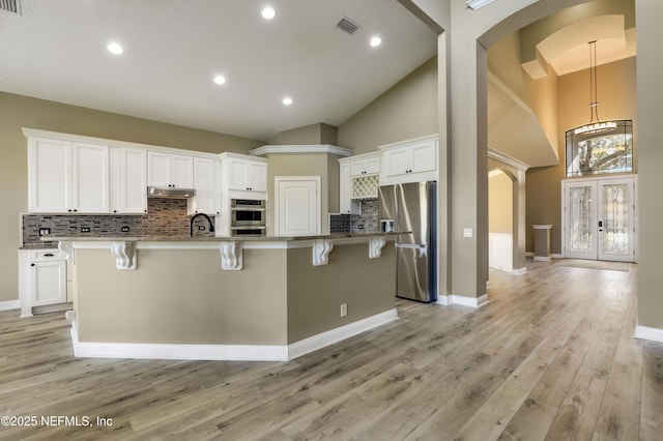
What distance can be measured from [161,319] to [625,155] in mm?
11215

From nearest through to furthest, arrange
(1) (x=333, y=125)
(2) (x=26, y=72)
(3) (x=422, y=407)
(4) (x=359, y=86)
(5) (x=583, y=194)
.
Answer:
1. (3) (x=422, y=407)
2. (2) (x=26, y=72)
3. (4) (x=359, y=86)
4. (1) (x=333, y=125)
5. (5) (x=583, y=194)

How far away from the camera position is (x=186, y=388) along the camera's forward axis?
7.29 ft

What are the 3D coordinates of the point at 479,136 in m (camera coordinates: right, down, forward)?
(2.06, -1.18, 4.34)

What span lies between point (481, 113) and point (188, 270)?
13.9ft

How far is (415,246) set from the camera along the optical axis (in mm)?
4602

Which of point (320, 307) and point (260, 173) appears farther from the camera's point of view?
point (260, 173)

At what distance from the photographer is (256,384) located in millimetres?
2275

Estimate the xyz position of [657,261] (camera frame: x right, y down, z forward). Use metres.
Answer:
(3.21, 0.40, 3.06)

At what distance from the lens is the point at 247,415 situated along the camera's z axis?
1.92 m

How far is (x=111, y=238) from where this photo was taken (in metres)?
2.60

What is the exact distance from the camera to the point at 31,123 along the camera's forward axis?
4.43 m

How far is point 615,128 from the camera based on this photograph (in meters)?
8.36

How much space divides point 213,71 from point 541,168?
9.81 m

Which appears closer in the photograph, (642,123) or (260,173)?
(642,123)

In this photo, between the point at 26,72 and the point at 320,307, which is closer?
the point at 320,307

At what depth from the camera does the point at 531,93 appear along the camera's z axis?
7207 mm

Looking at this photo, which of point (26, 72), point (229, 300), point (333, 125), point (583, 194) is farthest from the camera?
point (583, 194)

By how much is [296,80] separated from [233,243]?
348 centimetres

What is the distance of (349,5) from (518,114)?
16.4 ft

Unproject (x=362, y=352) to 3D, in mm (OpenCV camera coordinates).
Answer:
(279, 1204, 2838)

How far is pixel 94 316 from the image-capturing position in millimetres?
2748

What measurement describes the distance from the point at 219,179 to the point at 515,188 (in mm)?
6184
